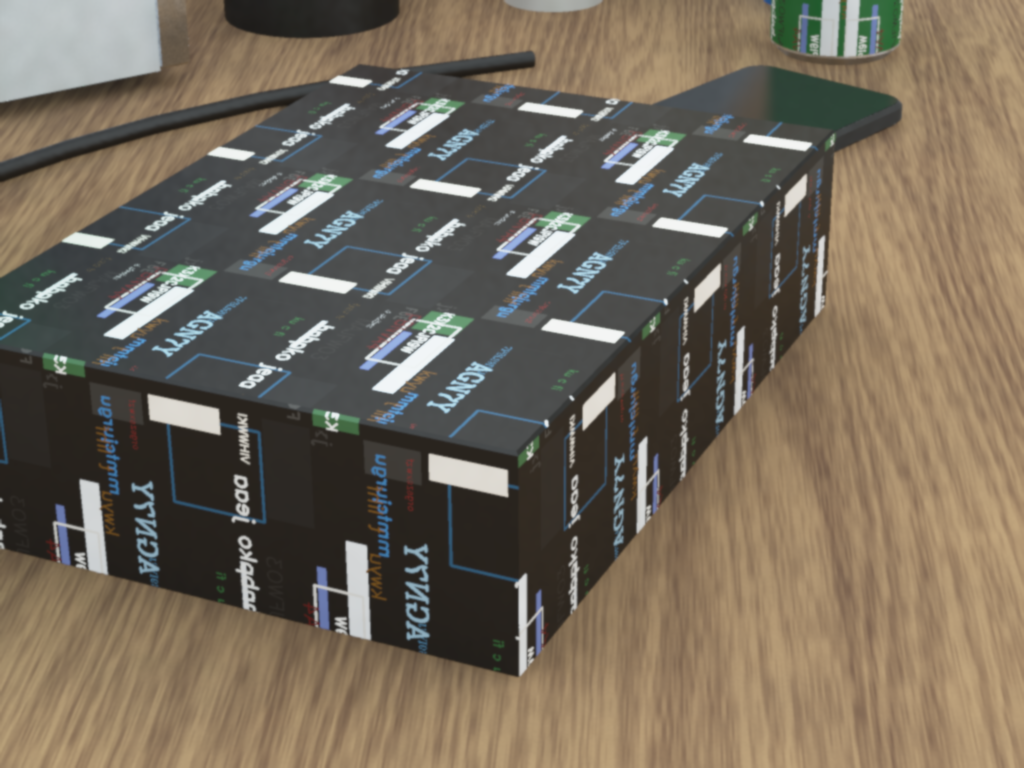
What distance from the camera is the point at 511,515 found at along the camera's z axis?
19.06 inches

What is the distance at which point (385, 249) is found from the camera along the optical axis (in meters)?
0.579

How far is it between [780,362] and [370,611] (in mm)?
186

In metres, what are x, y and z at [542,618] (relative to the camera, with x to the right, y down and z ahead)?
(0.007, 0.053, 0.508)

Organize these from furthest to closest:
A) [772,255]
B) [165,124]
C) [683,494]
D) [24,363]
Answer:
[165,124] > [772,255] > [683,494] > [24,363]

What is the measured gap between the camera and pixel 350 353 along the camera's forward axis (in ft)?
1.714

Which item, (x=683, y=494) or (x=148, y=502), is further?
(x=683, y=494)

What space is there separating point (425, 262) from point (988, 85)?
1.247 feet

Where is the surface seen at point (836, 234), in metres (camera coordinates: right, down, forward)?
(0.107, -0.049, 0.739)

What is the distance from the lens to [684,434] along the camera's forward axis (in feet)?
1.903

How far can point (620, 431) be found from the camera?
1.752 feet

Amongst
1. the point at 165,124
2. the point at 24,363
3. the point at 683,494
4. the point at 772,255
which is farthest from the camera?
the point at 165,124

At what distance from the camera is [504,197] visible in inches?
24.11

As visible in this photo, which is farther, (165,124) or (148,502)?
(165,124)

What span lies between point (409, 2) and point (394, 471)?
528 millimetres

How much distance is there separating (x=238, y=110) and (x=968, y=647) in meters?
0.427

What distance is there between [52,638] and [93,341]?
7.0 cm

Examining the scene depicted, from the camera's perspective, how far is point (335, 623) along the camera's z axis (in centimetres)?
51.8

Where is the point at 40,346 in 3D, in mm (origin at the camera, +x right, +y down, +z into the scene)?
(-111, -9, 527)

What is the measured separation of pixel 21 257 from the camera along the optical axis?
72.6 cm

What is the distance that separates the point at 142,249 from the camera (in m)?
0.581
